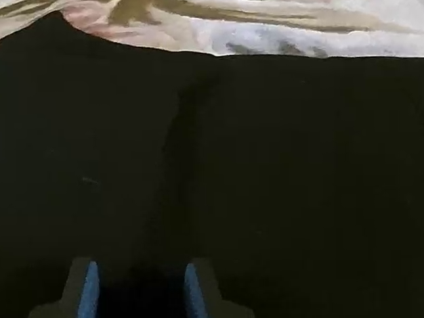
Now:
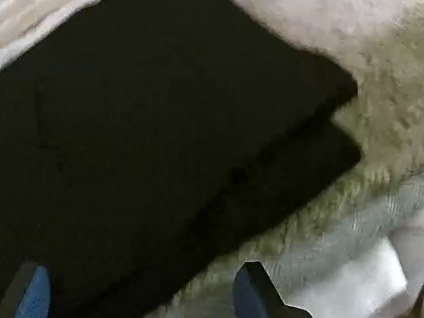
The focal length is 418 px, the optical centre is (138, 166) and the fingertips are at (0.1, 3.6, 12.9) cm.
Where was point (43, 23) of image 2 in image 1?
[353, 34]
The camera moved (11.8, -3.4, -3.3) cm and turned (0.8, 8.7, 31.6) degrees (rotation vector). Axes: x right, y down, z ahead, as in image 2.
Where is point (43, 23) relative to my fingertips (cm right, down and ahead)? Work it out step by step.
Same point in image 1: (353, 34)
Lens distortion: too large to triangulate
Depth ≈ 31.3 cm
Right of the camera ≈ -7.5 cm
Down from the camera ≈ -11.4 cm
From the fingertips = (right, down, depth) − fingertips = (-7.5, -11.4, 31.3) − (0.1, 3.6, 12.9) = (-7.6, -15.0, 18.4) cm
Between the fingers? no
